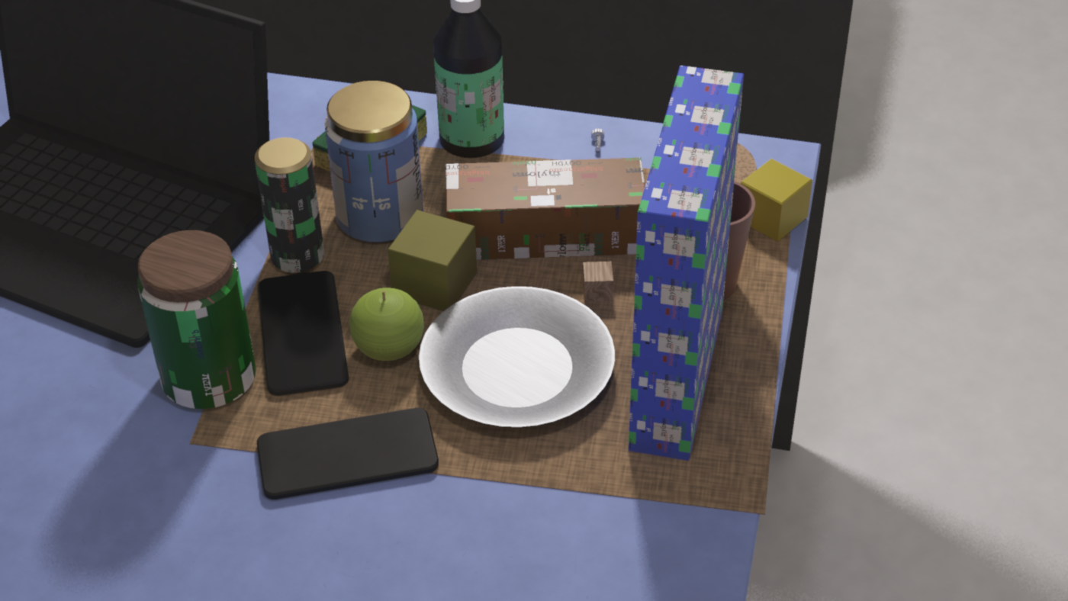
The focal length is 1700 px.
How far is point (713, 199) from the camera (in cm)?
131.9
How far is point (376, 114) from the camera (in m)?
1.622
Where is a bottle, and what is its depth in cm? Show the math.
Position in the image: (469, 81)
Opposite edges: (436, 79), (502, 77)
Apparent size = √((502 - 436)² + (79 - 77)²) = 66 px
Physical size ≈ 6.8 cm
Depth = focal length · physical size / apparent size = 1700 · 6.8 / 66 = 175.2 cm
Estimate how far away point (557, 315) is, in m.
1.607
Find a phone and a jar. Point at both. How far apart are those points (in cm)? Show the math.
Phone: at (346, 453), depth ≈ 149.2 cm
Jar: at (196, 319), depth ≈ 145.8 cm
Difference in the image plane ≈ 17.2 cm
Depth difference = 149.2 - 145.8 = 3.4 cm
Straight-line distance = √(difference in the image plane² + depth difference²) = √(17.2² + 3.4²) = 17.5 cm
